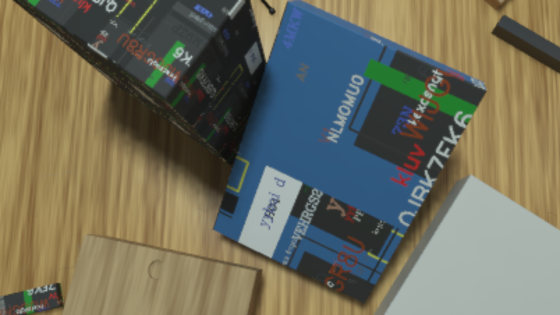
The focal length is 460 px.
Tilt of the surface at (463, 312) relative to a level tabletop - 0°
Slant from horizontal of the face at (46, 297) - 0°
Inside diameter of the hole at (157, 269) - 1.6cm
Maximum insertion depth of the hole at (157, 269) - 0.3cm
